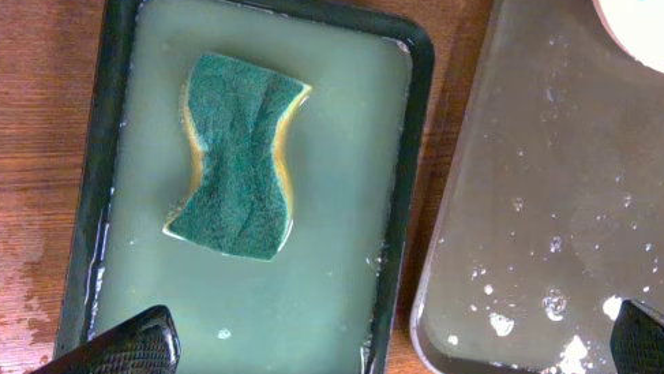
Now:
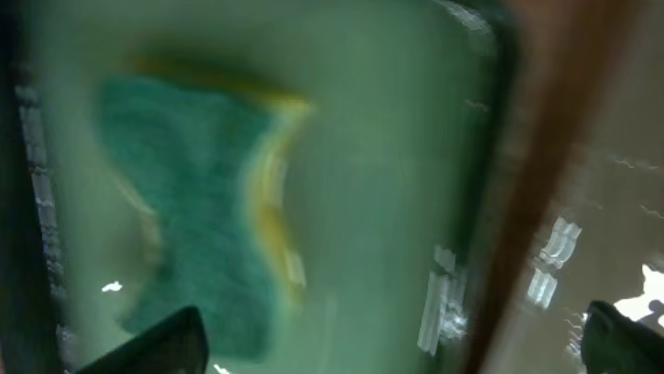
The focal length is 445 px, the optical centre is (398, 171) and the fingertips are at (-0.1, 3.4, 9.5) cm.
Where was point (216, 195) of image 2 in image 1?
[258, 132]
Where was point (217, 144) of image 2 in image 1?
[265, 98]
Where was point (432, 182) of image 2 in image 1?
[382, 144]
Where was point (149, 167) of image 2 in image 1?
[218, 109]
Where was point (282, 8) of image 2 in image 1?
[305, 33]
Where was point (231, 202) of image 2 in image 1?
[267, 138]
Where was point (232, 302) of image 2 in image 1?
[254, 215]
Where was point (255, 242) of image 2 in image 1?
[275, 170]
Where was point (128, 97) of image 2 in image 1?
[214, 65]
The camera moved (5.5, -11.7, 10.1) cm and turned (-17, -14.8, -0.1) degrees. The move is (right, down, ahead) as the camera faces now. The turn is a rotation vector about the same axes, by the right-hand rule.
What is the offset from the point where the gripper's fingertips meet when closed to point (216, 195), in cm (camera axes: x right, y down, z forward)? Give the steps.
Match in image 1: (258, 132)
Lens distortion: small
Without the rotation = (258, 132) rotated by (17, 14.8, 0.1) degrees = (373, -4)
Shift in y = -4 − 195 = -199 px
Pixels from centre = -4 − 171 = -175 px
Depth = (focal length × move down − pixels from centre × move ahead) / shift = (445 × (-11.7) − (-175) × 10.1) / (-199) = (-5206.5 − (-1767.5)) / (-199) = -3439 / (-199) = 17.3 cm
Right of the camera = (x − centre x) × depth / focal length = (216 − 398) × 17.3 / 445 = -7.1 cm
Down from the camera = (y − centre y) × depth / focal length = (195 − 171) × 17.3 / 445 = 0.9 cm
Offset = (right, down, depth) − fingertips = (-7.1, 0.9, 17.3) − (-0.1, 3.4, 9.5) = (-7.0, -2.5, 7.8) cm
Between the fingers? no
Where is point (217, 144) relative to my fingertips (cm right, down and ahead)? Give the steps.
Match in image 1: (265, 98)
Lens distortion: small
Without the rotation = (265, 98) rotated by (17, 14.8, 0.1) degrees = (378, -43)
Shift in y = -43 − 144 = -187 px
Pixels from centre = -43 − 171 = -214 px
Depth = (focal length × move down − pixels from centre × move ahead) / shift = (445 × (-11.7) − (-214) × 10.1) / (-187) = (-5206.5 − (-2161.4)) / (-187) = -3045.1 / (-187) = 16.3 cm
Right of the camera = (x − centre x) × depth / focal length = (217 − 398) × 16.3 / 445 = -6.6 cm
Down from the camera = (y − centre y) × depth / focal length = (144 − 171) × 16.3 / 445 = -1.0 cm
Offset = (right, down, depth) − fingertips = (-6.6, -1.0, 16.3) − (-0.1, 3.4, 9.5) = (-6.5, -4.4, 6.8) cm
Between the fingers? no
